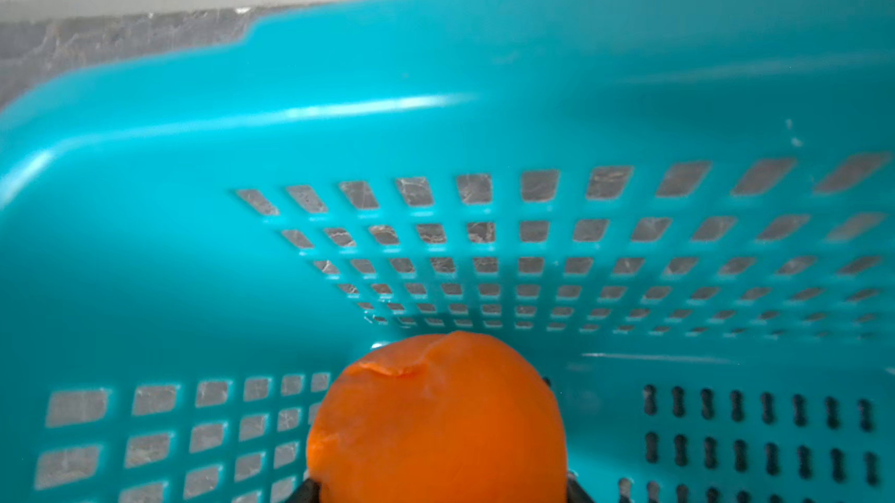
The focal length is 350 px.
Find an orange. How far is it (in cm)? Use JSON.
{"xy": [437, 449], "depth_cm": 7.4}
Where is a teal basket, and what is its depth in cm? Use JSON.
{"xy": [648, 180], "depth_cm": 5.4}
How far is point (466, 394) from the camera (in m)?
0.08
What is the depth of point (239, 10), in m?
0.19
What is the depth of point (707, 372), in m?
0.12
